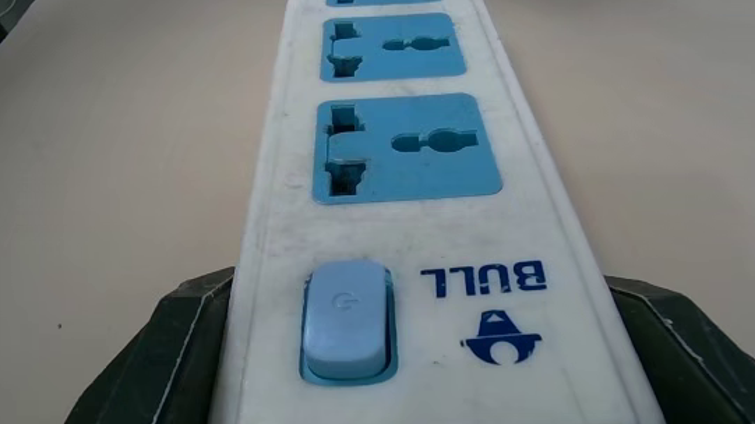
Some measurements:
Scanning the picture right to left like Arabic text, which would you reach first, the blue printed logo or the blue button seen at [344, 325]? -> The blue printed logo.
If a crop mistakenly cut the blue printed logo out of the photo, which half was kept, right or left? -> Left.
